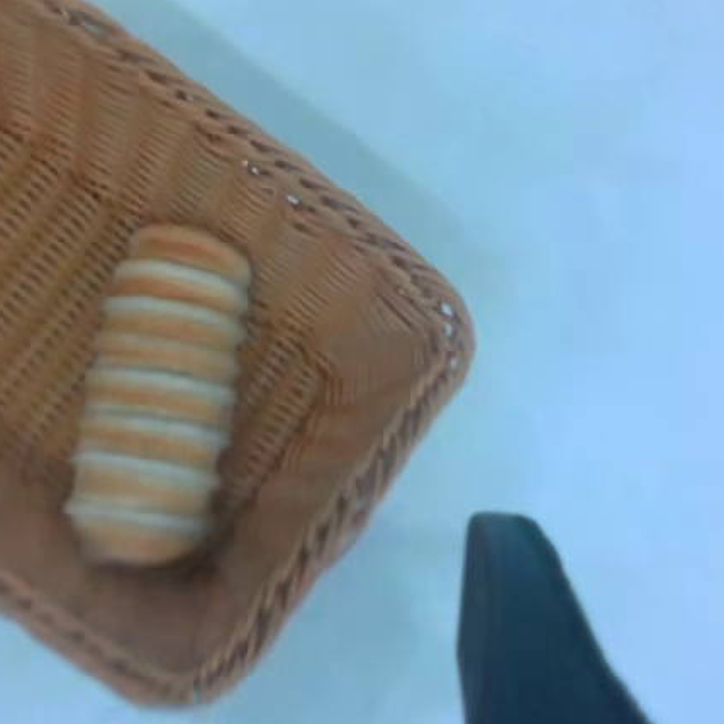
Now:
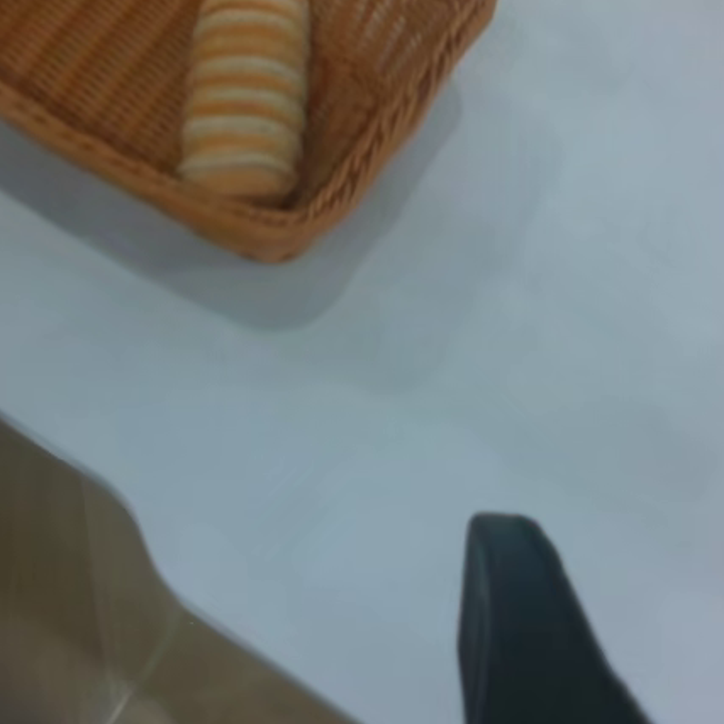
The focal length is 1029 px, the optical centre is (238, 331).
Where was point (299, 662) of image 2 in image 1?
out of view
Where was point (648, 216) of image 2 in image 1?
[623, 545]
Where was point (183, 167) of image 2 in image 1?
[72, 507]
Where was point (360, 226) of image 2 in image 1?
hidden
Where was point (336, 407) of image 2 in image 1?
out of view
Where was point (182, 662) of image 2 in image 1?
hidden
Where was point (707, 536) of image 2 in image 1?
out of view
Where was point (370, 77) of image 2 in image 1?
[318, 351]
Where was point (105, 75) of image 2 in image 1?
out of view
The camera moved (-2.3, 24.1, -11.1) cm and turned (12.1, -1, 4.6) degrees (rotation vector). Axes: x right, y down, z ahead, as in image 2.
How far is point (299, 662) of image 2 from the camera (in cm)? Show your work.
Match in image 1: out of view, so can't triangulate
Depth ≈ 44.6 cm
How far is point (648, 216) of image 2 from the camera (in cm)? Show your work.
Match in image 1: (623, 545)
Lens distortion: small
Corrected for the turn = (623, 545) rotated by (-12.1, 1, -4.6) degrees = (697, 752)
Shift in y = 752 - 216 = 536 px
Pixels from centre = 752 - 331 = 421 px
Depth = (focal length * move down - pixels from centre * move ahead) / shift = (1029 * 24.1 - 421 * (-11.1)) / 536 = (24798.9 - (-4673.1)) / 536 = 29472 / 536 = 55.0 cm
